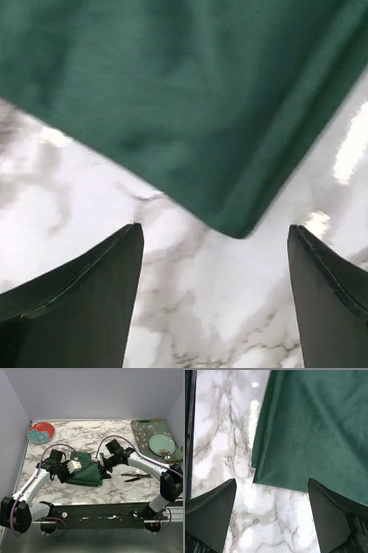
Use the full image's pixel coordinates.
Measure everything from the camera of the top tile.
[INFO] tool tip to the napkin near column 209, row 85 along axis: 90 mm
